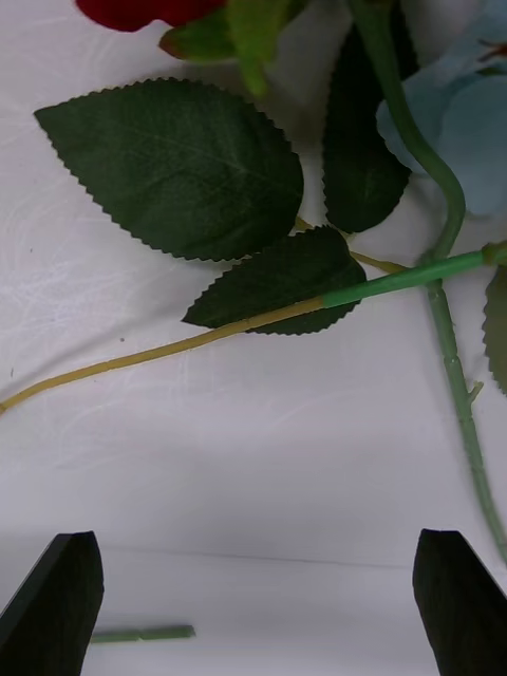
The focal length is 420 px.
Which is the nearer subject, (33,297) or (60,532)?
(33,297)

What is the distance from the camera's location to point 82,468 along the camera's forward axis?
17.6 cm

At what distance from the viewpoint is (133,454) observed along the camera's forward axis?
6.85 inches

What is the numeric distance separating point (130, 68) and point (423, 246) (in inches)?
3.97

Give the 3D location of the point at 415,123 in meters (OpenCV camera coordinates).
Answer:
(0.043, -0.056, 0.107)

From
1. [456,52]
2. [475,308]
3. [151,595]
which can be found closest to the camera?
[456,52]

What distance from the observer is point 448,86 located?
10.2 cm

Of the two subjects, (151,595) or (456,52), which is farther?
(151,595)

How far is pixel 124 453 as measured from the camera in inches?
6.82

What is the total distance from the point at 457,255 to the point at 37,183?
0.438 feet

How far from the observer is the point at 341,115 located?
111 millimetres

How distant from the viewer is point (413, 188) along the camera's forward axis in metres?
0.126

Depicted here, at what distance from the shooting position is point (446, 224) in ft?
0.428

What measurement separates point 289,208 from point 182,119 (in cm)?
3.7

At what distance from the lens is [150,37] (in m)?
0.105

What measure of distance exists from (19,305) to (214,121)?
8.8 centimetres

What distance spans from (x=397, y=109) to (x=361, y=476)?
0.147 metres

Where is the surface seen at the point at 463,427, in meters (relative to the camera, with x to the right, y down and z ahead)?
(0.091, 0.037, 0.175)

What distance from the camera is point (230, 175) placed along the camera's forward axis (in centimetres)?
11.2

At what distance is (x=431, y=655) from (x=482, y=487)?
165 millimetres

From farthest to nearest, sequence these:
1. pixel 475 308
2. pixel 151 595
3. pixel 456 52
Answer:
pixel 151 595
pixel 475 308
pixel 456 52

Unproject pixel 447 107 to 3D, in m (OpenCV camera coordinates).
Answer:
(0.050, -0.059, 0.103)
